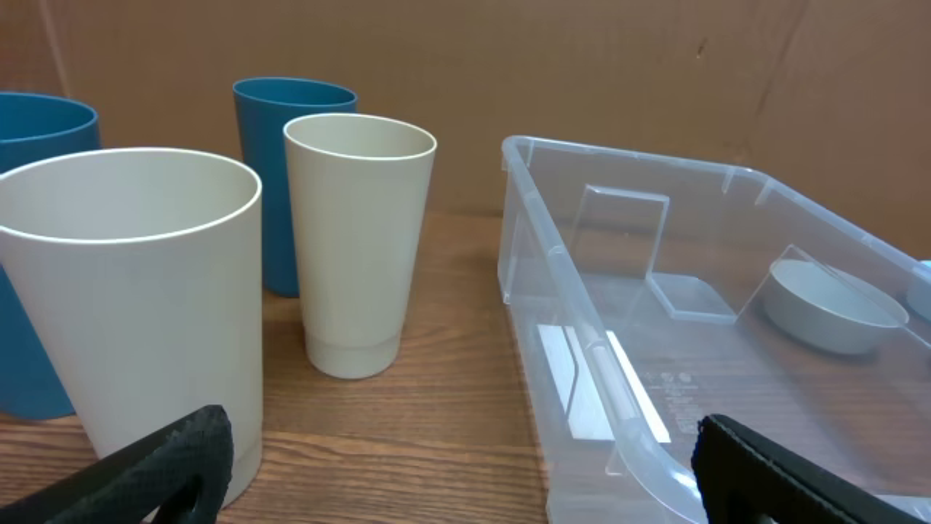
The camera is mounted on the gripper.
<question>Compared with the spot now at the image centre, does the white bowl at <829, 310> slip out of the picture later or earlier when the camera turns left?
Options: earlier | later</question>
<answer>earlier</answer>
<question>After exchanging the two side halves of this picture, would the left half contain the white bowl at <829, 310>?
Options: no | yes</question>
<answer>yes</answer>
